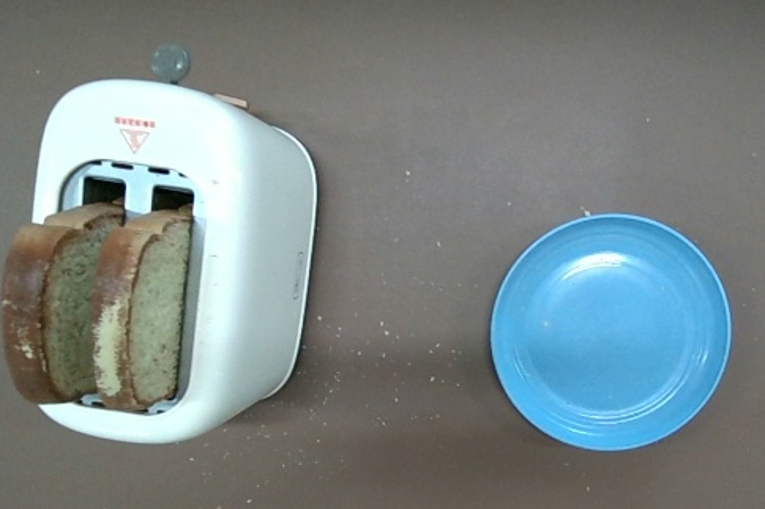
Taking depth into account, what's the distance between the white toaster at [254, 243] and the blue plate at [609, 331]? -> Estimated: 0.297 meters.
